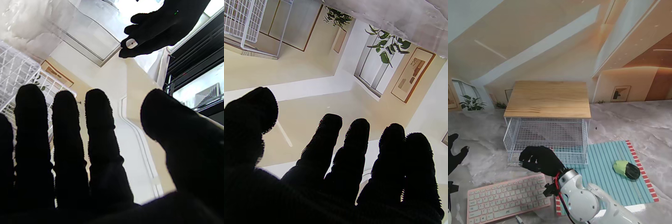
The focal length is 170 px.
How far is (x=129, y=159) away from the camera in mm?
652

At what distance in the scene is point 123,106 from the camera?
0.82 metres

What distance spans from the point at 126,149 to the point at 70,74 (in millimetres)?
423

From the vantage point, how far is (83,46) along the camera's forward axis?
0.83 m

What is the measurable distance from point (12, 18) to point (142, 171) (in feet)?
1.98

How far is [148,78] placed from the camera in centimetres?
92.7

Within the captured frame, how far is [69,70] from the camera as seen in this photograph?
79.1cm

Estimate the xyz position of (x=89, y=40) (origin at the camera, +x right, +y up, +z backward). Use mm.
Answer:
(-114, 354, -836)

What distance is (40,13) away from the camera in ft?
1.08

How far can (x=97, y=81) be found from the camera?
0.83m

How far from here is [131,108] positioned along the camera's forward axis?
828 millimetres

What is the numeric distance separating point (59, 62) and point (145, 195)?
660 mm

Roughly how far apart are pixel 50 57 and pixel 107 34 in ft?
1.26

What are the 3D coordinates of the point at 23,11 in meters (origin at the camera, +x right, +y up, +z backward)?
(-0.148, 0.170, -0.266)

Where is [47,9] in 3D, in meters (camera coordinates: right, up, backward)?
(-0.139, 0.222, -0.351)

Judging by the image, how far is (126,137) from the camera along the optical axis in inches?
27.26

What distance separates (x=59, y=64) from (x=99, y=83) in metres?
0.21
